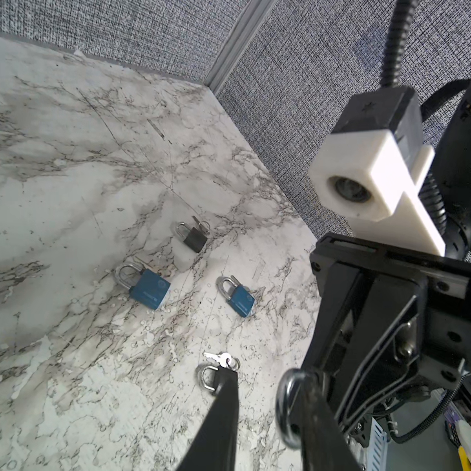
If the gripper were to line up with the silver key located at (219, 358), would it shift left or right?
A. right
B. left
B
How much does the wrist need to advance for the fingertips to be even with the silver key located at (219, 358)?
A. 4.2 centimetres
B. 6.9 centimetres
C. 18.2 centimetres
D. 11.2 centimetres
C
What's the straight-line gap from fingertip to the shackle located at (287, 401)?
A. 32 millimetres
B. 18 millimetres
B
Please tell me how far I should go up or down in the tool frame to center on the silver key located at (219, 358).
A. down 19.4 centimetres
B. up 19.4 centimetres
A
